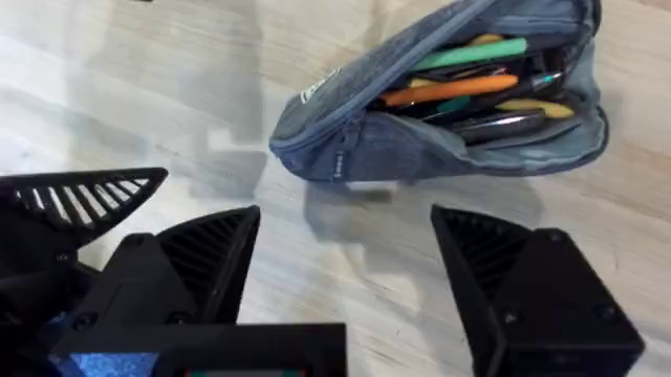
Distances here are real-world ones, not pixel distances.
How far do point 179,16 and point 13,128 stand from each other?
220 mm

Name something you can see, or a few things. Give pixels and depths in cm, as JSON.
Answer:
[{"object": "bag", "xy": [441, 136], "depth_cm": 24.4}]

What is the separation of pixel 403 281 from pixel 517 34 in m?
0.212

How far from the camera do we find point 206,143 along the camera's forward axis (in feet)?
1.157

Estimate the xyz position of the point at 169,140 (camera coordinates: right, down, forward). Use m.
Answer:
(-0.160, -0.040, 0.359)

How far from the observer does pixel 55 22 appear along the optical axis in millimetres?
363

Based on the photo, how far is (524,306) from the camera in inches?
4.39

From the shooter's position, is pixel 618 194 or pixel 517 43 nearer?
pixel 517 43

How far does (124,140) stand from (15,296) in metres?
0.165

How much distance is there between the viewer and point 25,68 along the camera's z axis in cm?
37.7

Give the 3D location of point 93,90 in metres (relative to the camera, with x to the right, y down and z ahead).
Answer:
(-0.236, -0.089, 0.366)

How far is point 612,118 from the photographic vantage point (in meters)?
0.285

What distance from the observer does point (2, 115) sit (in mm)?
391

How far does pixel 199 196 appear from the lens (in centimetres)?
36.2

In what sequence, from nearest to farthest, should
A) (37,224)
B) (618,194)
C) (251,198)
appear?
(37,224) < (618,194) < (251,198)

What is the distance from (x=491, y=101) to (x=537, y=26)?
0.177ft

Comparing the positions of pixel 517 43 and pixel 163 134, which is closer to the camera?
pixel 517 43

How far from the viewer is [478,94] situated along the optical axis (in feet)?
0.841
